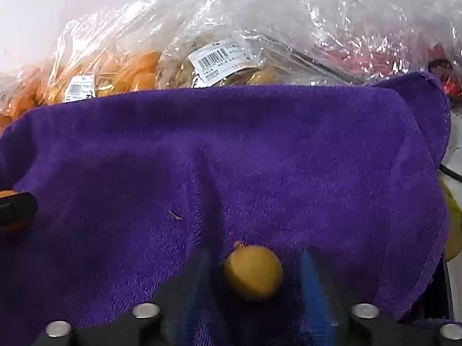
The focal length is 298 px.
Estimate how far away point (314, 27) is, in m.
0.212
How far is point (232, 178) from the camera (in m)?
0.175
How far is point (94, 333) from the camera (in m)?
0.066
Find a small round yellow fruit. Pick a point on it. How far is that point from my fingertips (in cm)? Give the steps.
Where the fingertips would meet: at (257, 261), depth ≈ 12.9 cm
Small round yellow fruit: at (253, 273), depth ≈ 11.2 cm
Forward = object depth - fingertip depth = 11.2 - 12.9 = -1.7 cm
Right of the fingertips ≈ -0.2 cm
Down from the fingertips ≈ 0.0 cm
Distance = √(forward² + right² + down²) = √((-1.7)² + (-0.2)² + 0.0²) = 1.7 cm
